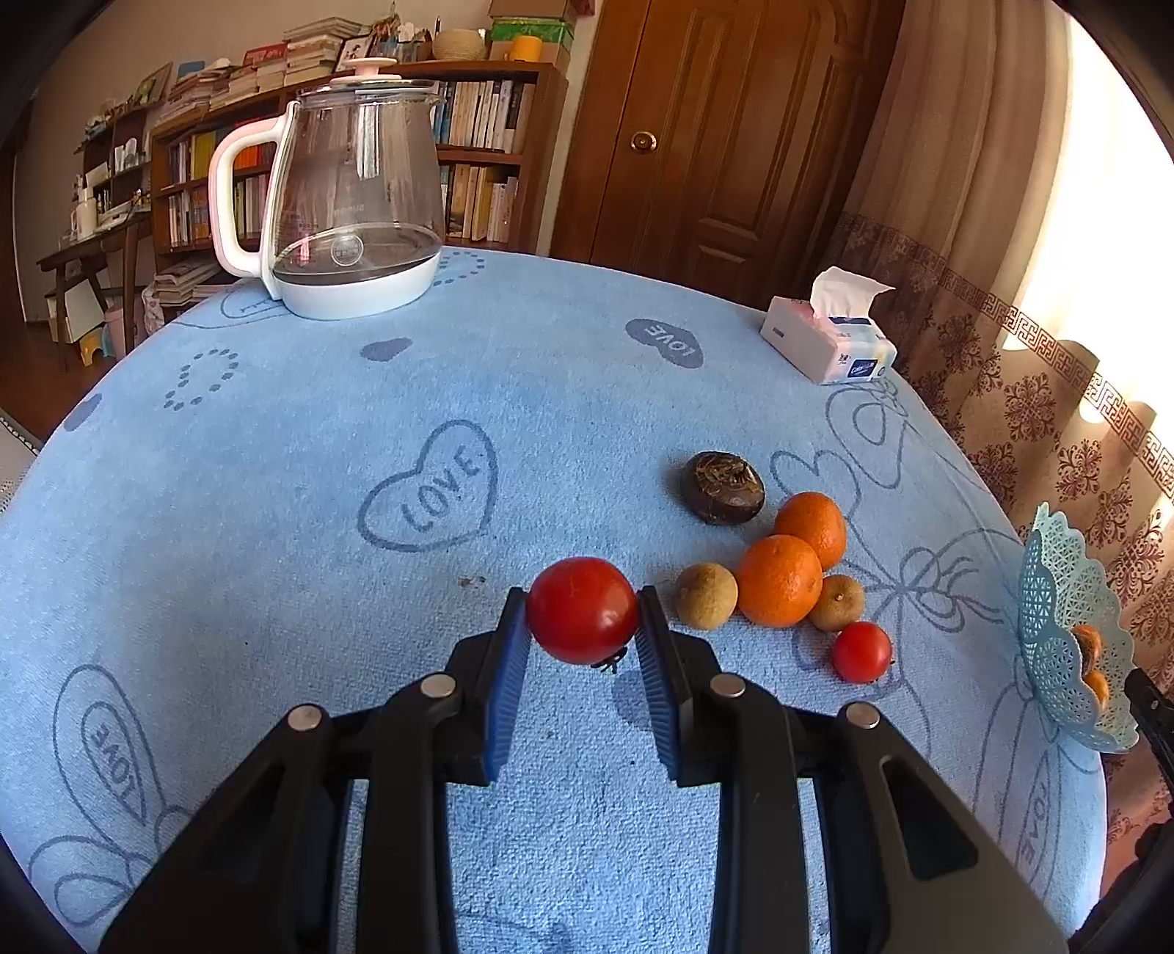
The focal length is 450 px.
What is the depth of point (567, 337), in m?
0.315
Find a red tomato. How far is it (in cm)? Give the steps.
Position in the image: (582, 611)
Endpoints: (578, 665), (589, 557)
Size in pixels = √((589 - 578)² + (665 - 557)²) = 109 px
Real size ≈ 2.8 cm
Depth = focal length × real size / size in pixels = 450 × 2.8 / 109 = 11.6 cm
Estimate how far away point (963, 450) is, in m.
0.636
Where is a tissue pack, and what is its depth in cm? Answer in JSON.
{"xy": [826, 338], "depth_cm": 34.0}
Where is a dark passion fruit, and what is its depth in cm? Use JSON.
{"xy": [723, 486], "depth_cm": 20.5}
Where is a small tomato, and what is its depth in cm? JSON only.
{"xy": [861, 652], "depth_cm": 14.9}
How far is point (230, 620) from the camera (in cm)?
12.5
